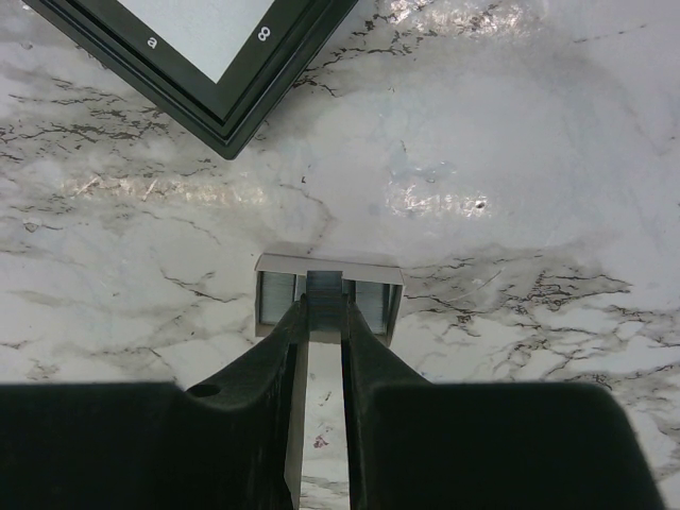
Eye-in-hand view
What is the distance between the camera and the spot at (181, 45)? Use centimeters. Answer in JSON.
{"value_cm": 10.8}

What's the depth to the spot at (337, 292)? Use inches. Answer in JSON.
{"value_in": 6.2}

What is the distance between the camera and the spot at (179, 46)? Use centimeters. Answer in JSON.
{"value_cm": 10.8}

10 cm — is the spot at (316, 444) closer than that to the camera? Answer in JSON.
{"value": false}

